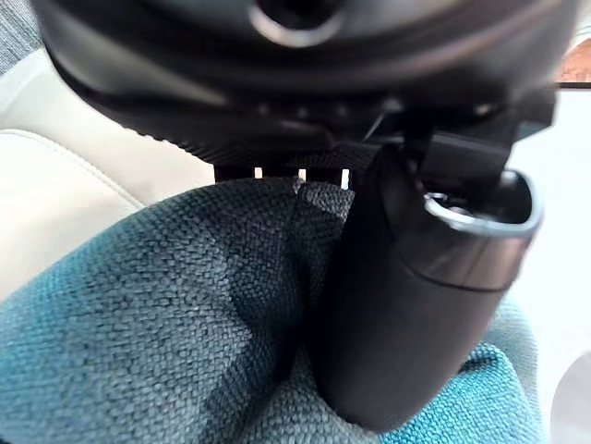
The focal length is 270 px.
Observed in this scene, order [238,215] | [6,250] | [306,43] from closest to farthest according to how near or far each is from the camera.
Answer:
[306,43]
[238,215]
[6,250]

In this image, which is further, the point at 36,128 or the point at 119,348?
the point at 36,128

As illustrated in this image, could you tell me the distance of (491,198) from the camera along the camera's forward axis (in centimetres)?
5.3

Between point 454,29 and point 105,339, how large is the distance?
0.07 metres

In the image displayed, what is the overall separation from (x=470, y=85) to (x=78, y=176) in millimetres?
393

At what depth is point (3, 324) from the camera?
51 mm

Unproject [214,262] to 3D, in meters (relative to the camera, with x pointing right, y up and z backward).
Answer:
(-0.020, -0.005, -0.059)

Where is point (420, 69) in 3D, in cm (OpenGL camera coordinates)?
(1.8, 2.6, -4.3)

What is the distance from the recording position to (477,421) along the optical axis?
71mm

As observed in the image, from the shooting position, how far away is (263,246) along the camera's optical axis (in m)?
0.06

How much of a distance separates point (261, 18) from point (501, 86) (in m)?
0.04

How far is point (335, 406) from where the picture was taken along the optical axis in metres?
0.06

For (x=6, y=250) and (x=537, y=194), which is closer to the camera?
(x=537, y=194)

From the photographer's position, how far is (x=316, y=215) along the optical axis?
0.223 feet

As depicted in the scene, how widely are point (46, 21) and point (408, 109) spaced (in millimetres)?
59

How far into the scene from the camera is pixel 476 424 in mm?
70

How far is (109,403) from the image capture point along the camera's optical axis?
0.05 metres

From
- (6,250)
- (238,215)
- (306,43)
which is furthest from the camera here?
(6,250)

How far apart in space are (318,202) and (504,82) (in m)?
0.04

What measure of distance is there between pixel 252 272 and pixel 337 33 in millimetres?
46

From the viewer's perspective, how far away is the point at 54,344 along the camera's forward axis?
0.159 ft

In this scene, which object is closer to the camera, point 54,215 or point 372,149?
point 372,149

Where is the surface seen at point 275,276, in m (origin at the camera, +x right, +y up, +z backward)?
(-0.007, -0.009, -0.062)
